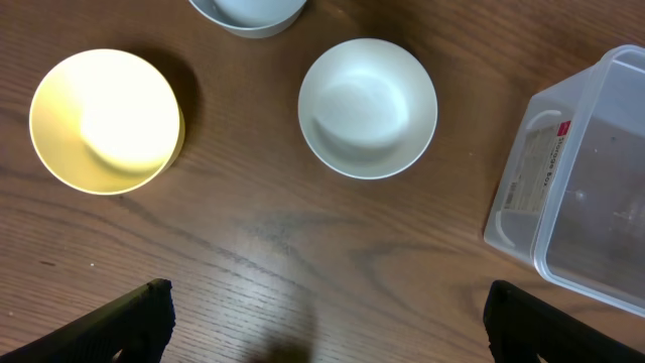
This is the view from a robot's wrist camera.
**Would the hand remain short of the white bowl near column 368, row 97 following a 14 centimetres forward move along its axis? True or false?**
True.

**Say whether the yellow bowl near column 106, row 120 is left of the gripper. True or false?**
True.

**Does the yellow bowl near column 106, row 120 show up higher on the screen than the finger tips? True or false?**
True.

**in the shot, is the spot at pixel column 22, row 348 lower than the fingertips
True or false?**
True.

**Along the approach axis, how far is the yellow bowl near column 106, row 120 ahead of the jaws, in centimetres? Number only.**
23.0

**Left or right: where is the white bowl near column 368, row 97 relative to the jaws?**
right

